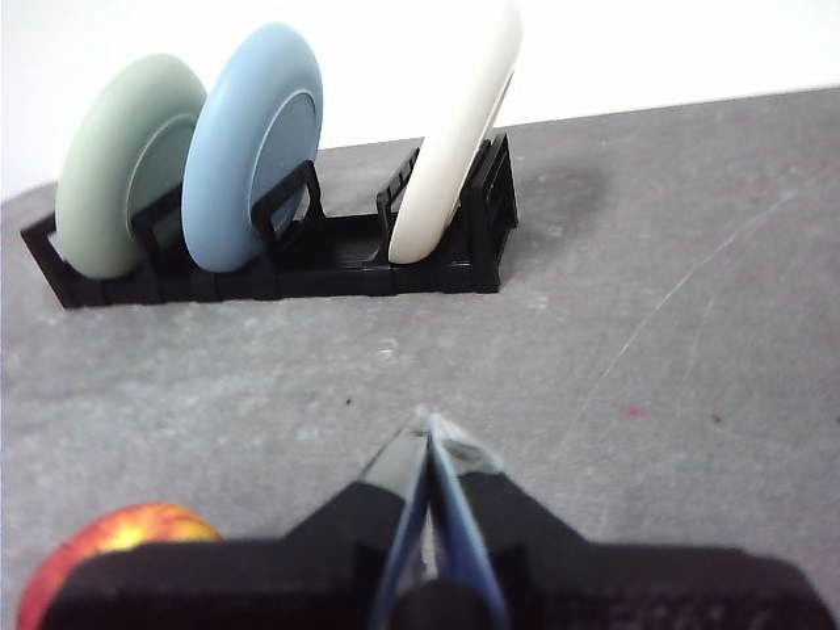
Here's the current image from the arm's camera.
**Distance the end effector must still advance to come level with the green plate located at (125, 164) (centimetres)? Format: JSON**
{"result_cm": 32.8}

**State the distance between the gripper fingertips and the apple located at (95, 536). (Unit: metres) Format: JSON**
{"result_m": 0.156}

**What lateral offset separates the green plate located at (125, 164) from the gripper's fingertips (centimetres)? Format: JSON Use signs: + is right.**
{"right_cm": -22.1}

